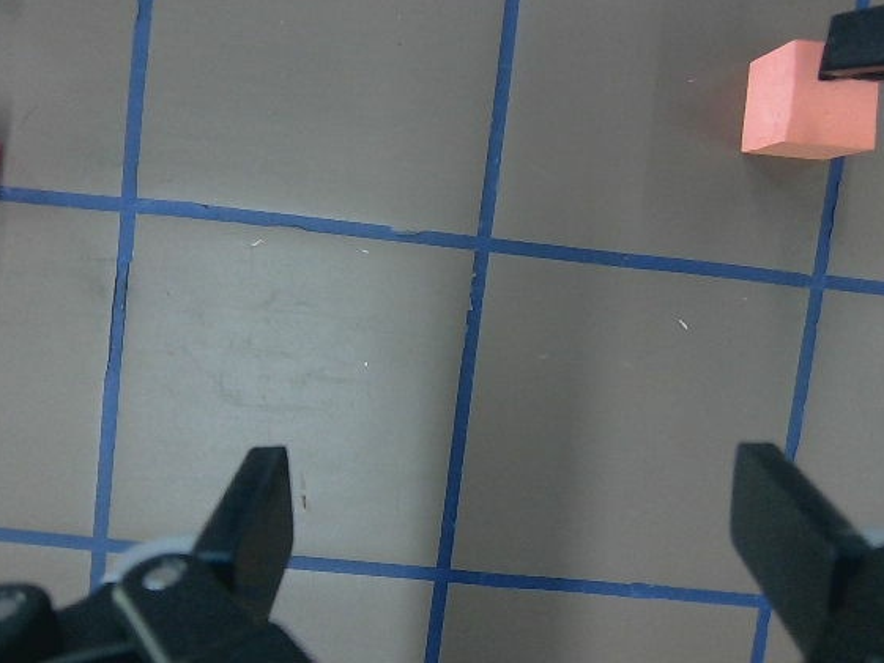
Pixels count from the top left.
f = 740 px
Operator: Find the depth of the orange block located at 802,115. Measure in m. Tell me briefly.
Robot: Roughly 0.448 meters from the viewpoint.
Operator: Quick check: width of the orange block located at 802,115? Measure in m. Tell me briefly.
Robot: 0.078 meters or so.
